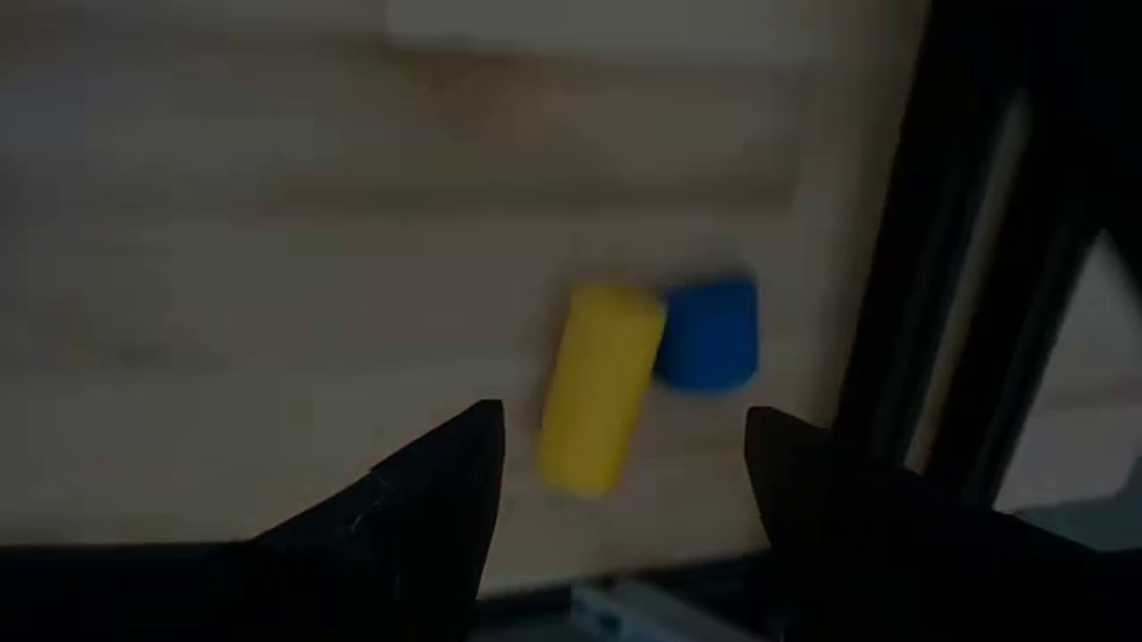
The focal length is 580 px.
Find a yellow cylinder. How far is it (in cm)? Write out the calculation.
Position in the image: (616, 320)
Opposite edges: (574, 493), (623, 287)
Size in pixels = √((623 - 574)² + (493 - 287)²) = 212 px
Physical size ≈ 6.9 cm
Distance from the camera = focal length · physical size / size in pixels = 580 · 6.9 / 212 = 18.9 cm
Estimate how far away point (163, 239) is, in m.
0.154
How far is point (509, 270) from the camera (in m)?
0.181
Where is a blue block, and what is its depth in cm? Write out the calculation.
Position in the image: (707, 350)
Opposite edges: (706, 282), (706, 391)
Size in pixels = 391 - 282 = 109 px
Physical size ≈ 3.6 cm
Distance from the camera = focal length · physical size / size in pixels = 580 · 3.6 / 109 = 19.2 cm
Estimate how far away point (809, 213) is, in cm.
20.0
